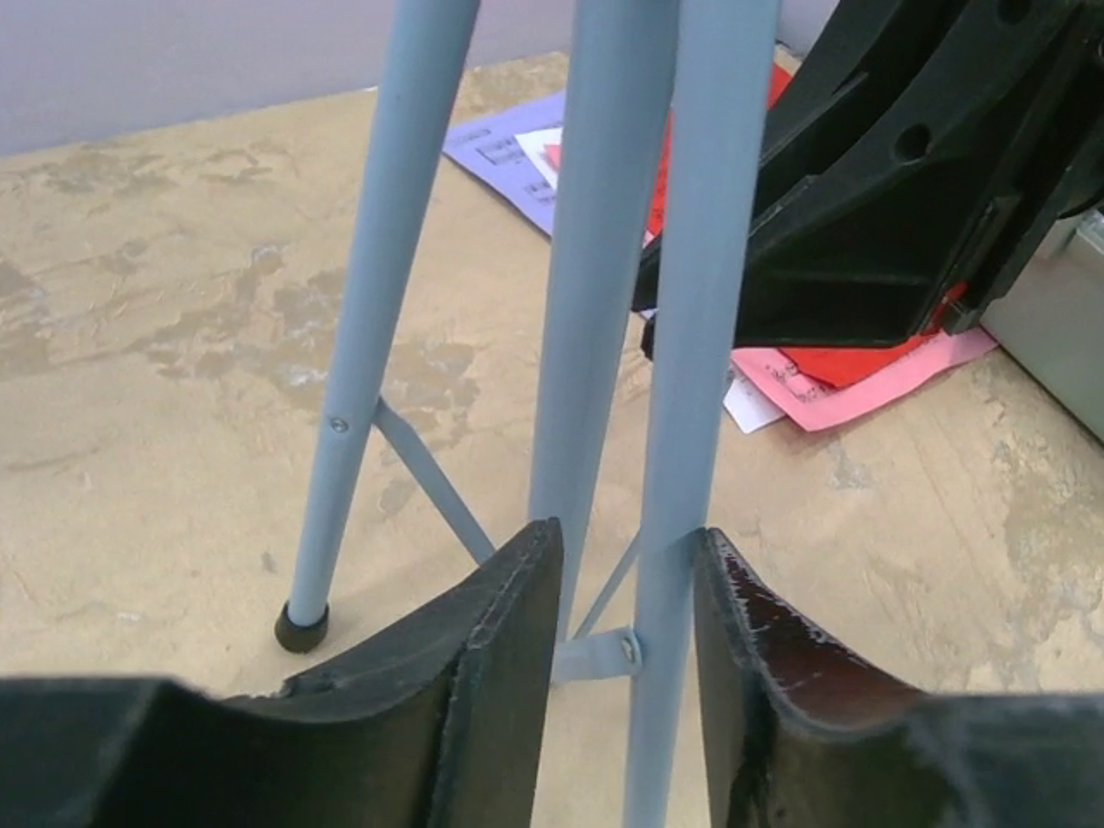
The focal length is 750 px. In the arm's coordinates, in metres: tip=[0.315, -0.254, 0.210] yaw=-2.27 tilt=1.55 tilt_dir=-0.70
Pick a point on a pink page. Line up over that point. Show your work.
Pink page: at (837, 388)
Going straight down, the gripper lands at: (626, 540)
Offset right in the image ~ 0.151 m
Offset up in the image ~ 0.237 m
Image right, in the arm's axes = (cos(yaw), sin(yaw)) = (cos(-2.27), sin(-2.27)) = (-0.644, -0.765)
Image up, in the arm's axes = (-sin(yaw), cos(yaw)) = (0.765, -0.644)
Move = offset right * image right + offset up * image up = 0.151 * (-0.644, -0.765) + 0.237 * (0.765, -0.644) = (0.084, -0.268) m
New position = tip + move = (0.315, -0.254) + (0.084, -0.268) = (0.399, -0.522) m
Distance to move = sqrt(0.084**2 + (-0.268)**2) = 0.281 m
Already lined up (within 0.02 m)? 0.281 >= 0.02, so no
